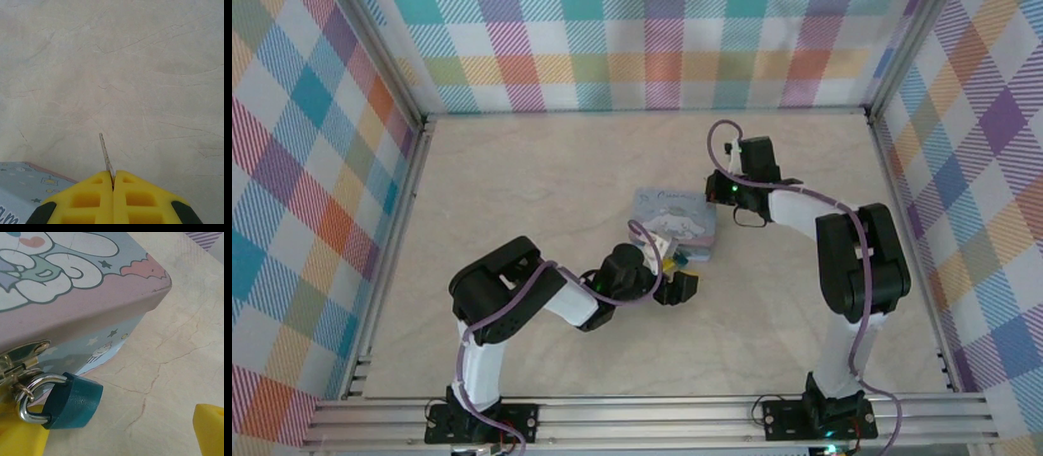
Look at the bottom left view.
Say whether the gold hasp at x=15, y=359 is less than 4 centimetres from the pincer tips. No
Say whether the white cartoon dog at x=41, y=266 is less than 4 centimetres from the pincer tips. No
